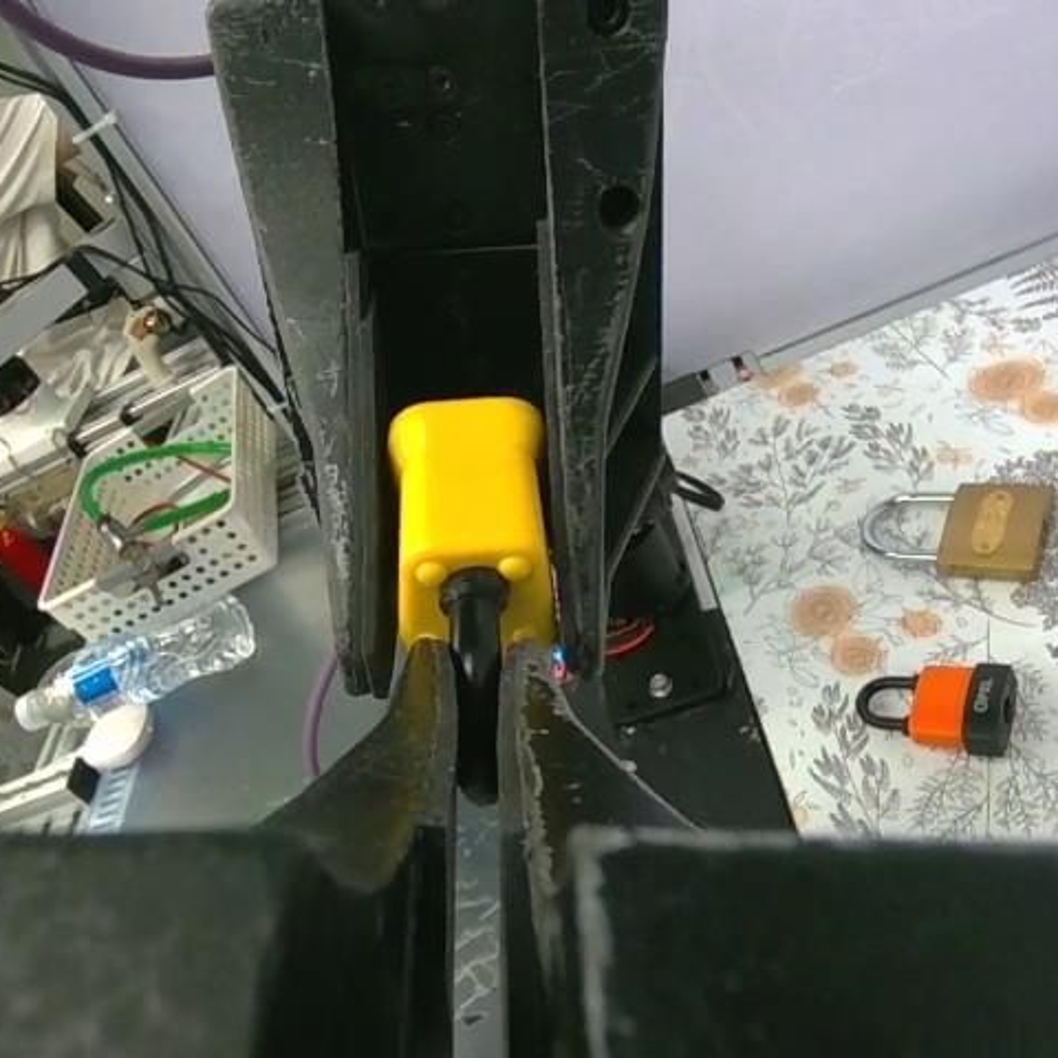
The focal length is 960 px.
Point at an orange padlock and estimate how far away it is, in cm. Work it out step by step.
Location: (962, 715)
Opposite edges: (858, 709), (1015, 709)
Apparent span = 1015 - 858 = 157 px
Real span ~ 7.5 cm
Depth = focal length * real span / apparent span = 960 * 7.5 / 157 = 45.9 cm
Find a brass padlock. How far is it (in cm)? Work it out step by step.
Location: (995, 534)
Opposite edges: (863, 522), (1045, 533)
Apparent span = sqrt((1045 - 863)**2 + (533 - 522)**2) = 182 px
Real span ~ 10.3 cm
Depth = focal length * real span / apparent span = 960 * 10.3 / 182 = 54.3 cm
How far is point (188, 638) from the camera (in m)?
0.78
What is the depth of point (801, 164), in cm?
76.0
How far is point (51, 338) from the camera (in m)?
1.42
